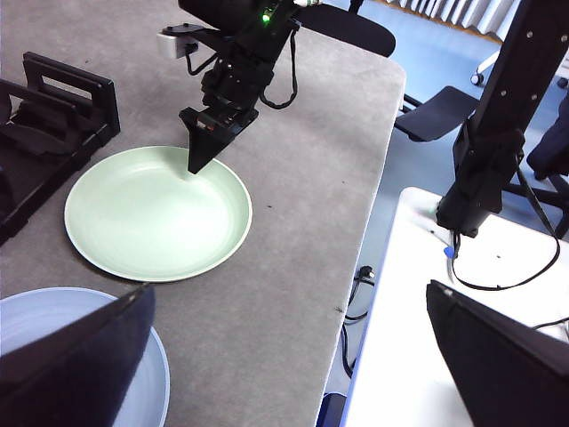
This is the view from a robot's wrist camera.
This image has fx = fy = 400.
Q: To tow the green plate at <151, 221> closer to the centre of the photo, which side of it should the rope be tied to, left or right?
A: right
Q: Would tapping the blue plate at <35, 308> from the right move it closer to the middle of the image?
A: no
